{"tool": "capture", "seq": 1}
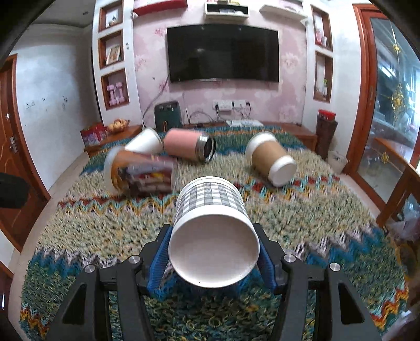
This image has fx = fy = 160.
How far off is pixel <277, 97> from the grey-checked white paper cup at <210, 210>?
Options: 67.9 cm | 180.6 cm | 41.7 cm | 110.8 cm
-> 180.6 cm
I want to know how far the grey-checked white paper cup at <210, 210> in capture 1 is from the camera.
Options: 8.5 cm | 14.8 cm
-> 8.5 cm
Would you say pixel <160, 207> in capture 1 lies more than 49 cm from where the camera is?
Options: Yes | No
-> No
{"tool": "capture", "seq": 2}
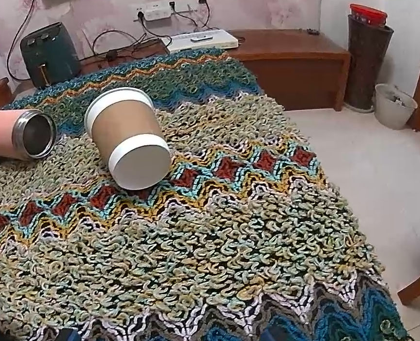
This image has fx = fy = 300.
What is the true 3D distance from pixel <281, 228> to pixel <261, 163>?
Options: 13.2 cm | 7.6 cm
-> 7.6 cm
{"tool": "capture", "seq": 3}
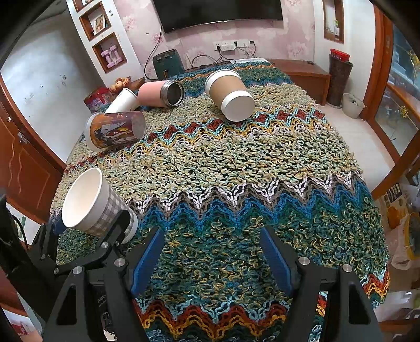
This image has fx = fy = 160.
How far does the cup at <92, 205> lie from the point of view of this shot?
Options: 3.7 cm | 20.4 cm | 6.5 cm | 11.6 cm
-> 11.6 cm
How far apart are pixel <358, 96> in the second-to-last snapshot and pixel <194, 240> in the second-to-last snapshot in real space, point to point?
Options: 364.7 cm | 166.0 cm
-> 166.0 cm
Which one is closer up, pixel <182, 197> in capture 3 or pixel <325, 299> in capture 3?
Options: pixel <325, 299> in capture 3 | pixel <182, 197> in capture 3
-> pixel <325, 299> in capture 3
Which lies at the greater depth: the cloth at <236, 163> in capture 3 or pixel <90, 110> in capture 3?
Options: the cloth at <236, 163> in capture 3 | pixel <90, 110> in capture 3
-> pixel <90, 110> in capture 3
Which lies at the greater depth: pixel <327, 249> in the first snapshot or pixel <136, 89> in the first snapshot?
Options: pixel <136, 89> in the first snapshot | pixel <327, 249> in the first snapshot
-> pixel <136, 89> in the first snapshot
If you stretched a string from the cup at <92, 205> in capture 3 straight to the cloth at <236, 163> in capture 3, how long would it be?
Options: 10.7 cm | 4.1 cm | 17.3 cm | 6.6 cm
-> 17.3 cm
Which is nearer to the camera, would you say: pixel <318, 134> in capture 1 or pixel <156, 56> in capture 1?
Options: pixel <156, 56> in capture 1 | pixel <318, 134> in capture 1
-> pixel <156, 56> in capture 1
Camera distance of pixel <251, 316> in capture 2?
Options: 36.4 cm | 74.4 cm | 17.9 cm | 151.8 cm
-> 17.9 cm
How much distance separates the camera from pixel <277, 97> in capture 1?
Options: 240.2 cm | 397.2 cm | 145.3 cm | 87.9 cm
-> 145.3 cm
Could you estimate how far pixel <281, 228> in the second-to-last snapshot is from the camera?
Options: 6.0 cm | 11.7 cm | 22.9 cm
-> 22.9 cm
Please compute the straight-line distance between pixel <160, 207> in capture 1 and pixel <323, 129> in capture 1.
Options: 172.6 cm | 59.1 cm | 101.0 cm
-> 172.6 cm
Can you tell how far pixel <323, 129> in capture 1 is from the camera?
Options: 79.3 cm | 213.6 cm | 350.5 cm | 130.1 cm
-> 130.1 cm
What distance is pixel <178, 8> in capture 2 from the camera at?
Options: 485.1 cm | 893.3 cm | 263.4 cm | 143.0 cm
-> 143.0 cm
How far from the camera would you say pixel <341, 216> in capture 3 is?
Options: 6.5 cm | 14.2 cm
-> 14.2 cm
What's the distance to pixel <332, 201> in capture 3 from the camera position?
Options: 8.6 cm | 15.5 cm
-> 15.5 cm
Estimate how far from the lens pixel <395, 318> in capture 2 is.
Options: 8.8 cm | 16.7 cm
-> 16.7 cm
